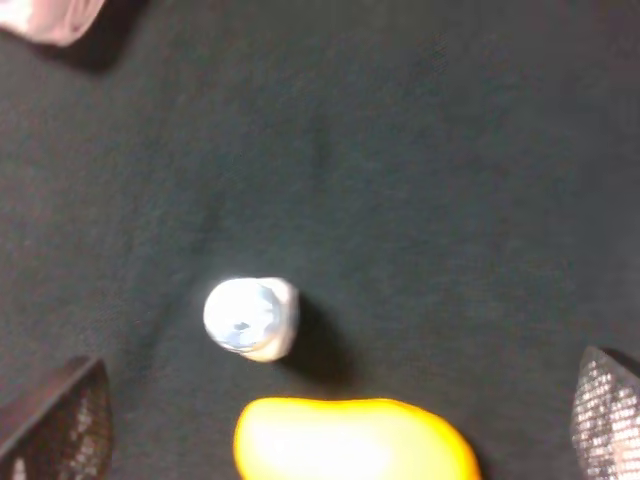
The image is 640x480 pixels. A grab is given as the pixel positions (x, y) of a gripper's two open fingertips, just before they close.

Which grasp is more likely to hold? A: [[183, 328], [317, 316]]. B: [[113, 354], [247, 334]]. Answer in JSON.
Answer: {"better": "A", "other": "finger_hits_object"}

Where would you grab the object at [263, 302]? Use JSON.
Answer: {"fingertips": [[249, 378], [258, 259]]}

